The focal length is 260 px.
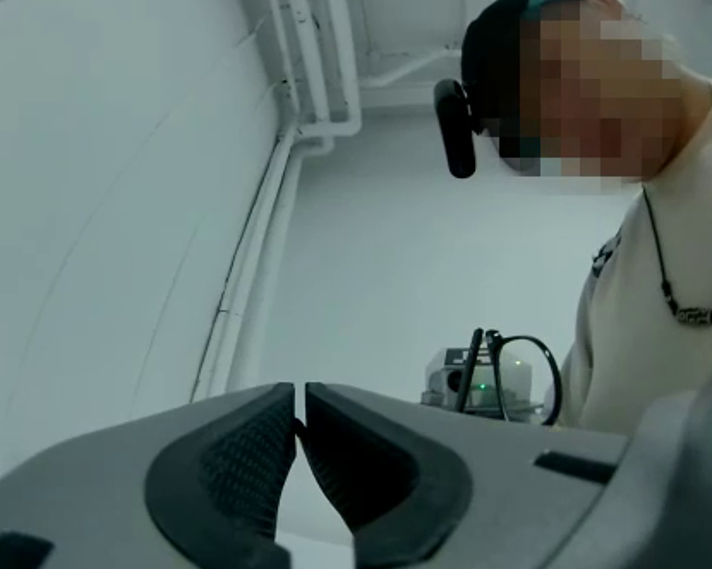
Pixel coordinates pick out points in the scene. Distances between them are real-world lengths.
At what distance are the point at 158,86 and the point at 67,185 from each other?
1.357 ft

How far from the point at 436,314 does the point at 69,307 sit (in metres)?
1.25

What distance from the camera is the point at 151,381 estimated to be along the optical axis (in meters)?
0.55

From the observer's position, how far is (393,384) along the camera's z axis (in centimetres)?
104.6

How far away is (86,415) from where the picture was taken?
1.122 feet

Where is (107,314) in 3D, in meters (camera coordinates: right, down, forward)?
(-0.542, 0.082, 0.412)

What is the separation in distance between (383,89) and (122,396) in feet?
7.57

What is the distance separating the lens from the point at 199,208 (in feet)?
2.40

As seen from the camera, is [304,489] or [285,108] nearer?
[304,489]

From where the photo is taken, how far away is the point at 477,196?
1448mm

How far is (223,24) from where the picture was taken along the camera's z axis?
67.3cm

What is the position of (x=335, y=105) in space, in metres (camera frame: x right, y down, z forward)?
(-0.088, -1.126, 1.417)

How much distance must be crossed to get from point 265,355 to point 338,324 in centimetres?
35.8

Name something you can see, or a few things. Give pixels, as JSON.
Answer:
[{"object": "glasses", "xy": [518, 376]}]

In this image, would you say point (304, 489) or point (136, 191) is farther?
point (304, 489)

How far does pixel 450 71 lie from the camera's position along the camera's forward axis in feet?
5.21

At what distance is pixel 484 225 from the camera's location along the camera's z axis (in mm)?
1356
